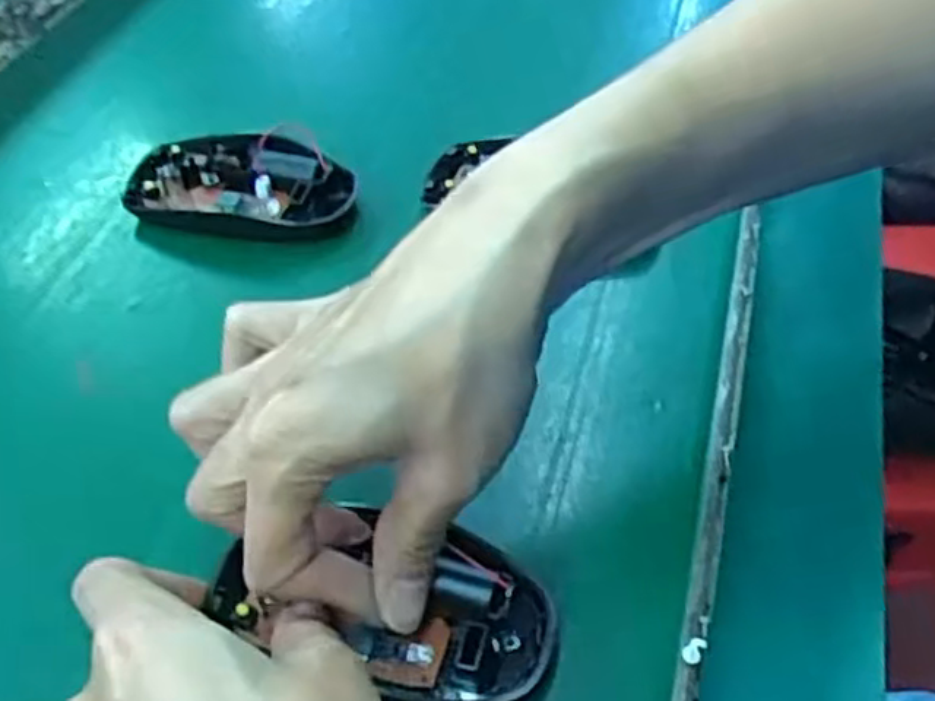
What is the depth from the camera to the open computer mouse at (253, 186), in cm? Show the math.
Edges: (125, 186), (357, 186)
True span parallel to the image plane ≈ 10.5 cm
Apparent span = 357 − 125 = 232 px
Focal length ≈ 950 px
Distance = focal length × true span ÷ apparent span = 950 × 10.5 ÷ 232 = 43.0 cm
